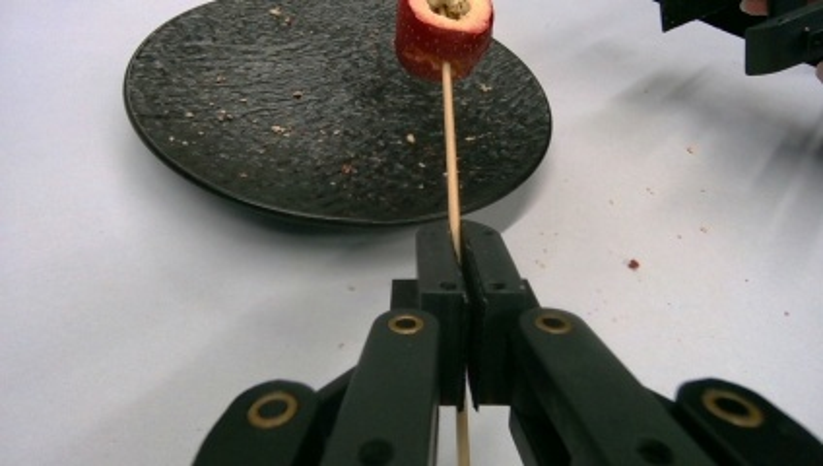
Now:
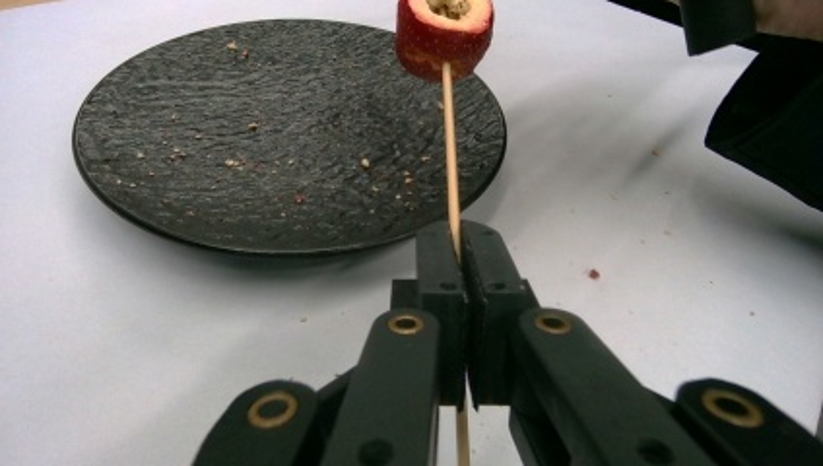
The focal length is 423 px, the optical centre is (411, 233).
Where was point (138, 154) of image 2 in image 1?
[187, 113]
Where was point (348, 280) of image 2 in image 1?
[393, 253]
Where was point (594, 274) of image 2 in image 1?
[634, 265]
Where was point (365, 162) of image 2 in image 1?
[411, 138]
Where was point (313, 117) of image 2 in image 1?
[356, 90]
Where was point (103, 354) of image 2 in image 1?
[156, 308]
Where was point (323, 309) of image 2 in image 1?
[370, 280]
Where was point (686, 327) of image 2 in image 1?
[722, 322]
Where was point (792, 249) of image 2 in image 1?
out of view
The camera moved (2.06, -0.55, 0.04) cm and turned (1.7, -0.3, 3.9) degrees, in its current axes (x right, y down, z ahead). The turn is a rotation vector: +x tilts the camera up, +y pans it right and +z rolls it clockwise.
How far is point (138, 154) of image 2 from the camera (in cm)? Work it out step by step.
Match in image 1: (187, 113)
Lens distortion: small
With the camera's turn undone = (187, 113) rotated by (-1.7, 0.3, -3.9) degrees = (184, 142)
Parallax in x = 184 − 138 = 46 px
Pixels from centre = 184 − 411 = -227 px
Depth = (focal length × move right − pixels from centre × move ahead) ÷ parallax = (423 × 2.06 − (-227) × 0.04) ÷ 46 = (871.38 − (-9.08)) ÷ 46 = 880.46 ÷ 46 = 19.1 cm
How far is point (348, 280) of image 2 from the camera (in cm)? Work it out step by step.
Match in image 1: (393, 253)
Lens distortion: small
With the camera's turn undone = (393, 253) rotated by (-1.7, 0.3, -3.9) degrees = (397, 267)
Parallax in x = 397 − 348 = 49 px
Pixels from centre = 397 − 411 = -14 px
Depth = (focal length × move right − pixels from centre × move ahead) ÷ parallax = (423 × 2.06 − (-14) × 0.04) ÷ 49 = (871.38 − (-0.56)) ÷ 49 = 871.94 ÷ 49 = 17.8 cm
